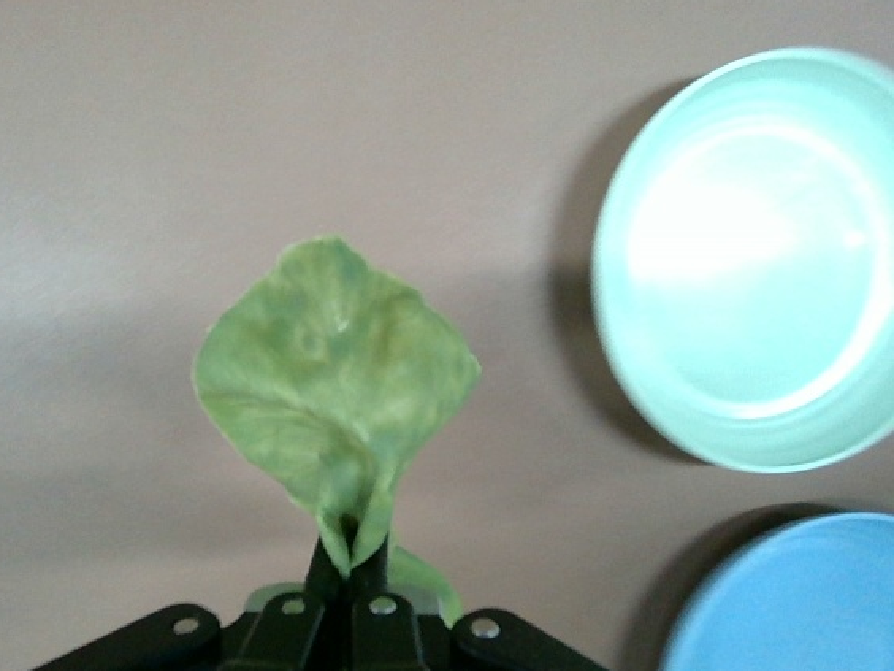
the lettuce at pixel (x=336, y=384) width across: 5.9 centimetres
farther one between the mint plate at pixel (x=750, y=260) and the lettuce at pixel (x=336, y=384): the mint plate
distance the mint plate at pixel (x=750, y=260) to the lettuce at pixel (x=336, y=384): 25.5 centimetres
